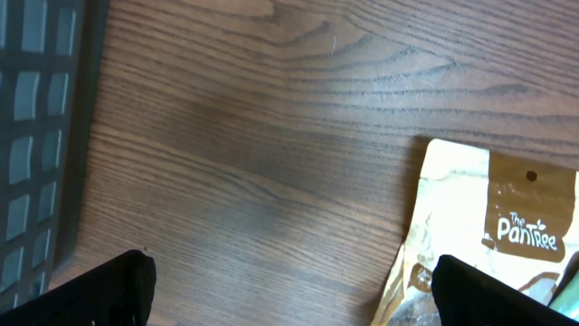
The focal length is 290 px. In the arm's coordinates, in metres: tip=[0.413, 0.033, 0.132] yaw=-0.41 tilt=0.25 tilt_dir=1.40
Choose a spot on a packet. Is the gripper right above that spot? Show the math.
Packet: pixel (495, 213)
Going straight down, the gripper lands at: (300, 169)
Gap right in the image: about 0.130 m
Gap up in the image: about -0.018 m
Image right, in the arm's axes = (cos(yaw), sin(yaw)) = (cos(-0.41), sin(-0.41)) = (0.917, -0.399)
Image up, in the arm's axes = (-sin(yaw), cos(yaw)) = (0.399, 0.917)
Move = gap right * image right + gap up * image up = 0.130 * (0.917, -0.399) + (-0.018) * (0.399, 0.917) = (0.112, -0.068) m
New position = tip + move = (0.413, 0.033) + (0.112, -0.068) = (0.525, -0.035) m
Distance to move = sqrt(0.112^2 + (-0.068)^2) = 0.131 m
Lined up (within 0.02 m)? 0.131 >= 0.02, so no
